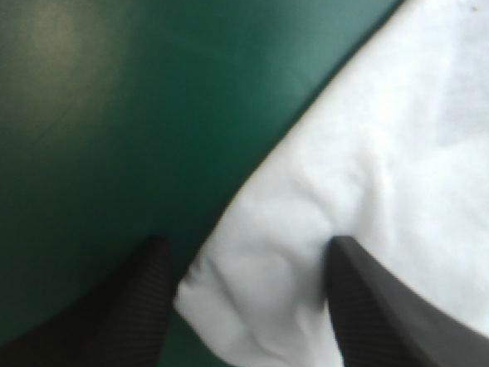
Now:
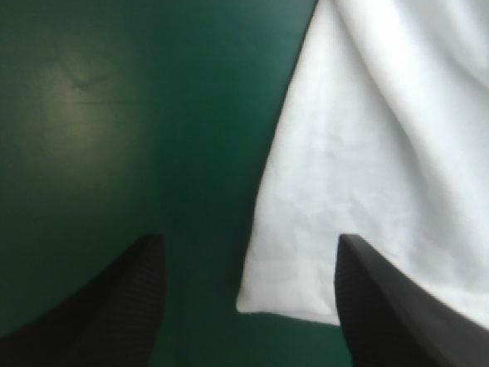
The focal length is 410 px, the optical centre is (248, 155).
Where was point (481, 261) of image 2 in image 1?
out of view
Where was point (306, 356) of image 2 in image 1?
out of view
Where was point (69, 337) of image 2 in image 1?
on the gripper
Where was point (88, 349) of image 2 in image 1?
on the gripper
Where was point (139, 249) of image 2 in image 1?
on the gripper
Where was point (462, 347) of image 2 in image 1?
on the gripper
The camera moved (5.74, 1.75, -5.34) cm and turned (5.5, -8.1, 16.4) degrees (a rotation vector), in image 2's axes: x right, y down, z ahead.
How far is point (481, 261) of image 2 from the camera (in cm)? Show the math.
In image 1: out of view, so can't triangulate
Depth by eye ~ 15.5 cm
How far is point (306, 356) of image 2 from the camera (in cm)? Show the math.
In image 1: out of view, so can't triangulate
Depth by eye ~ 17.3 cm
